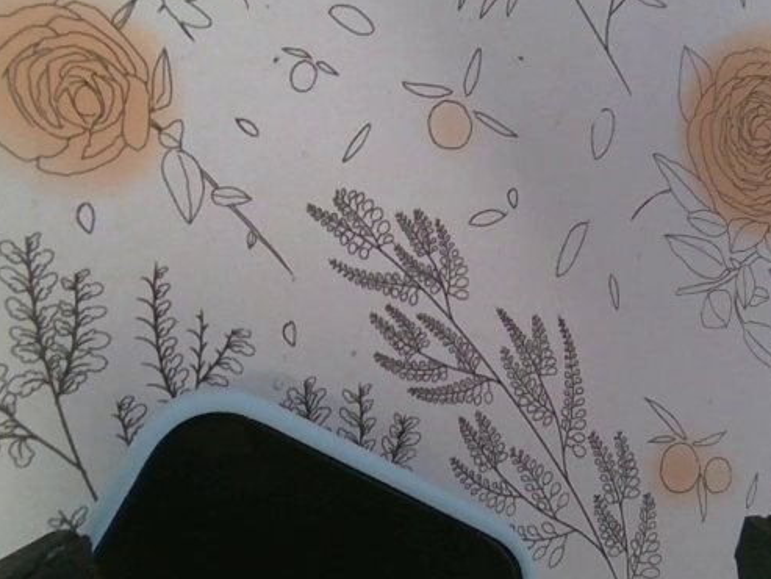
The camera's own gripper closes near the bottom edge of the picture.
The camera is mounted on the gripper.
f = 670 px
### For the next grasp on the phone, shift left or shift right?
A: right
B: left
B

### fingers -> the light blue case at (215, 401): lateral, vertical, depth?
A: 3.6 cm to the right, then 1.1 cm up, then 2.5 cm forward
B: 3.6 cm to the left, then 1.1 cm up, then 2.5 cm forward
B

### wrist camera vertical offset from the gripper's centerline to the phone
1.9 cm down.

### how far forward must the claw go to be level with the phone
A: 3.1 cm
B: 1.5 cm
B

